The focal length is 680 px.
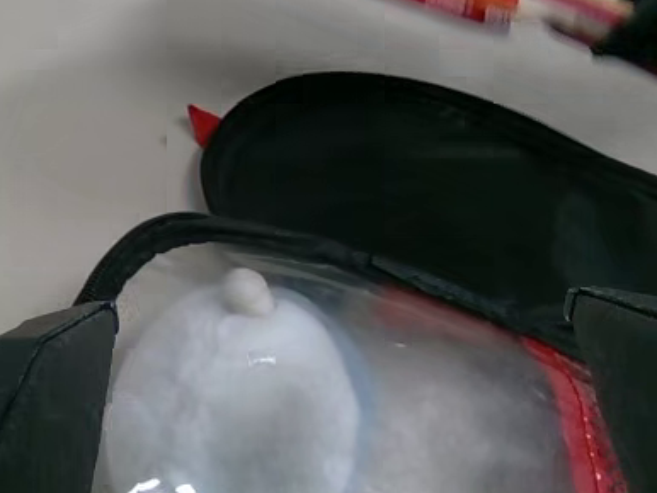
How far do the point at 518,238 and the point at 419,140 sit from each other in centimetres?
6.8

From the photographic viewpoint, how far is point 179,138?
308 millimetres

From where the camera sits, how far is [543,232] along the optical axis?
299mm

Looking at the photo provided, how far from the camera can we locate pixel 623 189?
32.3cm

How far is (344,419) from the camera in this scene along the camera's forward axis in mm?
163

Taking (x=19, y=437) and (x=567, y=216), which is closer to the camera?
(x=19, y=437)

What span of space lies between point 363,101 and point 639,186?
135mm

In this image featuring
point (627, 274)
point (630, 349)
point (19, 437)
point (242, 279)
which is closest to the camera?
point (19, 437)

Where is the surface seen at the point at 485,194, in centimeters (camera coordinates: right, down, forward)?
(7.0, -2.4, 30.9)

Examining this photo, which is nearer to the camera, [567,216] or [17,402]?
[17,402]

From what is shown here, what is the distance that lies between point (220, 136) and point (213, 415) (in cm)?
16.9

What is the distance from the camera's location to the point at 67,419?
7.7 cm

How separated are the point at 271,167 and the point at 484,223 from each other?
0.312ft

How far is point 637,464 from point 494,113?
27.4cm

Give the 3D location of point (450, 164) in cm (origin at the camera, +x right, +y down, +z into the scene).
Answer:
(5.6, -3.9, 31.8)

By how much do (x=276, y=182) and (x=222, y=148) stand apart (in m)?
0.029

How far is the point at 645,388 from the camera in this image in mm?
87

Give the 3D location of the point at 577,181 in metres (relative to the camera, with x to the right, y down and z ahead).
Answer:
(0.116, -0.031, 0.324)

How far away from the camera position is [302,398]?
6.30 inches

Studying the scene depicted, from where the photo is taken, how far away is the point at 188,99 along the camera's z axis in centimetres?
32.6

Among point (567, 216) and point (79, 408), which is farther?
point (567, 216)

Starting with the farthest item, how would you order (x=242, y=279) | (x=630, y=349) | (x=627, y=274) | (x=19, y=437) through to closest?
(x=627, y=274), (x=242, y=279), (x=630, y=349), (x=19, y=437)

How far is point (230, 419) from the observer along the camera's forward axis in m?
0.156
